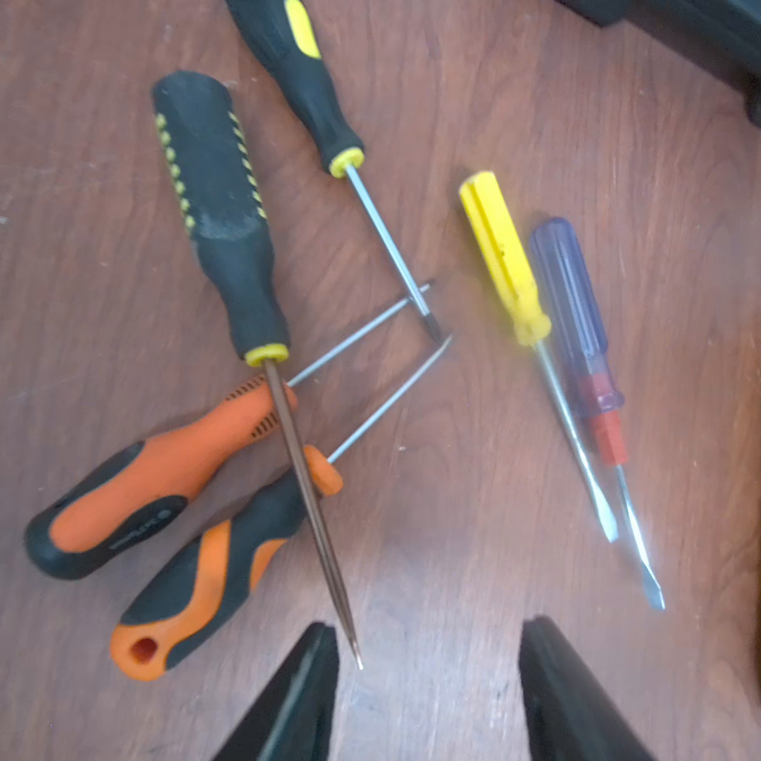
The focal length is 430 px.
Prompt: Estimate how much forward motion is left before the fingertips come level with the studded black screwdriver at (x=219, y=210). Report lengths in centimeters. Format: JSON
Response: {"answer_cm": 8.1}

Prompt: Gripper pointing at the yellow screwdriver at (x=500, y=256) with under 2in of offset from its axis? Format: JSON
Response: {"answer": false}

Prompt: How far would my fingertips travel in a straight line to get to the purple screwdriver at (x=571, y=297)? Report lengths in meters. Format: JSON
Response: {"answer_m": 0.136}

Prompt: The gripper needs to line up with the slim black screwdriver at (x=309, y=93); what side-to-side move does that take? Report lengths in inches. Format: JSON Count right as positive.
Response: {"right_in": -1.8}

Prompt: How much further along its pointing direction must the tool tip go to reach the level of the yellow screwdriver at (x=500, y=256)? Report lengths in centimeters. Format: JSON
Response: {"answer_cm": 11.6}

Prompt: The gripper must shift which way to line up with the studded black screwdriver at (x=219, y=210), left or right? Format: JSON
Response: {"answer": "left"}

